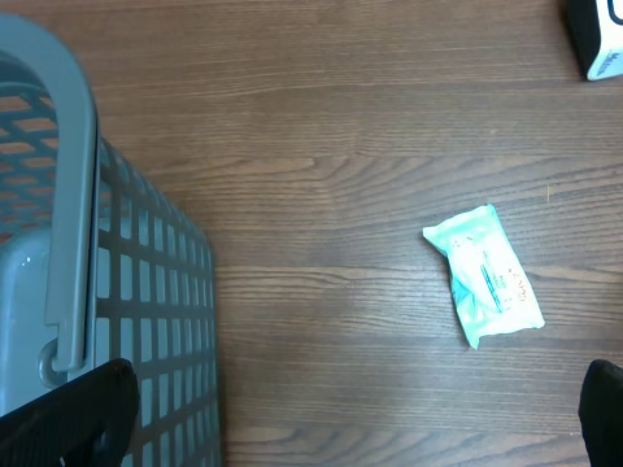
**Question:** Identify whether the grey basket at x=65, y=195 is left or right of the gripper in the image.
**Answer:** Left.

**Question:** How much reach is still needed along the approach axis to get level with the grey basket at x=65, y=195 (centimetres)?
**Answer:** Roughly 9.5 cm.

